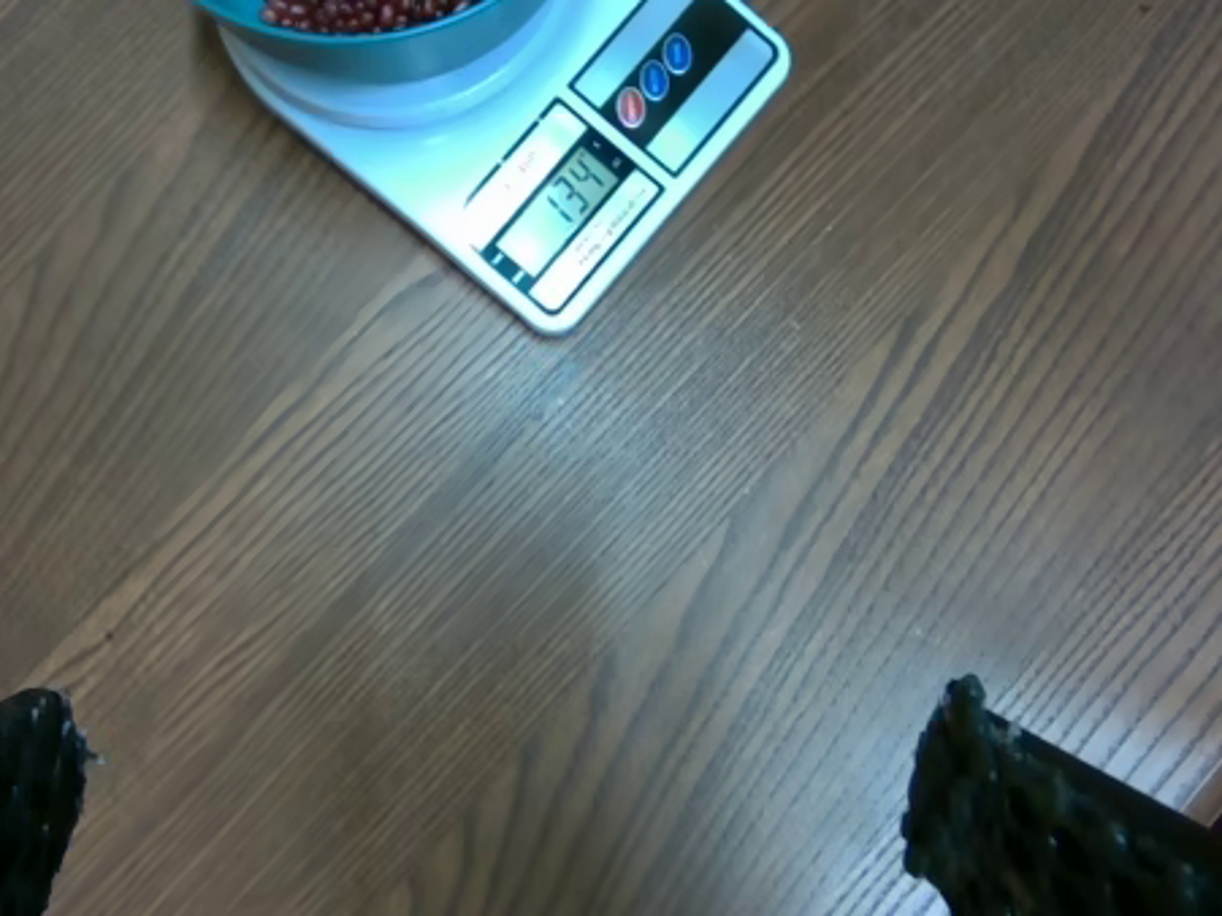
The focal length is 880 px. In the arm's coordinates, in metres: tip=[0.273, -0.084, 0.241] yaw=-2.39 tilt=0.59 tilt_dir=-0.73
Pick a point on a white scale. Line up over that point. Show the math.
White scale: pixel (540, 153)
Where the gripper would land: (543, 602)
Gap right in the picture ≈ -0.002 m
Gap up in the picture ≈ 0.173 m
Picture right, in the arm's axes = (cos(yaw), sin(yaw)) = (cos(-2.39), sin(-2.39)) = (-0.731, -0.683)
Picture up, in the arm's axes = (-sin(yaw), cos(yaw)) = (0.683, -0.731)
Move = gap right × picture right + gap up × picture up = -0.002 × (-0.731, -0.683) + 0.173 × (0.683, -0.731) = (0.120, -0.125) m
Target = tip + move = (0.273, -0.084) + (0.120, -0.125) = (0.393, -0.209) m
Length of the move = √(0.120² + (-0.125)²) = 0.173 m
Already lined up (within 0.02 m)? 0.173 ≥ 0.02, so no
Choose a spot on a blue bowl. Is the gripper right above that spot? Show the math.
Blue bowl: pixel (394, 58)
Where the gripper would land: (543, 602)
Gap right in the picture ≈ -0.049 m
Gap up in the picture ≈ 0.179 m
Picture right, in the arm's axes = (cos(yaw), sin(yaw)) = (cos(-2.39), sin(-2.39)) = (-0.731, -0.683)
Picture up, in the arm's axes = (-sin(yaw), cos(yaw)) = (0.683, -0.731)
Move = gap right × picture right + gap up × picture up = -0.049 × (-0.731, -0.683) + 0.179 × (0.683, -0.731) = (0.158, -0.097) m
Target = tip + move = (0.273, -0.084) + (0.158, -0.097) = (0.431, -0.181) m
Length of the move = √(0.158² + (-0.097)²) = 0.185 m
Lined up (within 0.02 m)? 0.185 ≥ 0.02, so no
